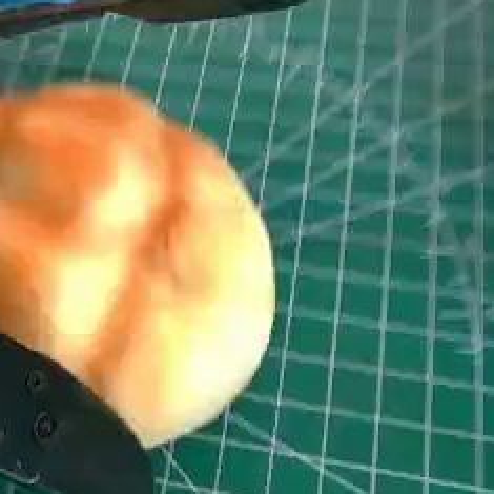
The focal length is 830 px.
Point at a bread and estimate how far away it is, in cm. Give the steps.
Position in the image: (116, 228)
Edge pixels: (14, 97), (222, 410)
Size in the image = √((222 − 14)² + (410 − 97)²) = 376 px
Physical size ≈ 6.7 cm
Distance = focal length × physical size / size in the image = 830 × 6.7 / 376 = 14.8 cm
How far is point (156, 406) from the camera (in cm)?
13.6
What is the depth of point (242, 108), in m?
0.200
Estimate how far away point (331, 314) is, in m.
0.170
